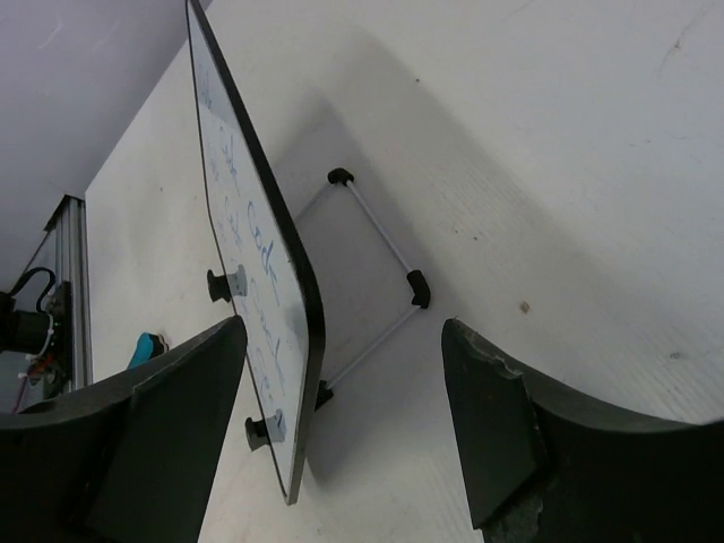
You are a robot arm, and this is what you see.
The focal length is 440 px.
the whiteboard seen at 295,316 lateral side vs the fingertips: left
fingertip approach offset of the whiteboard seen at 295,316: 0.6 cm
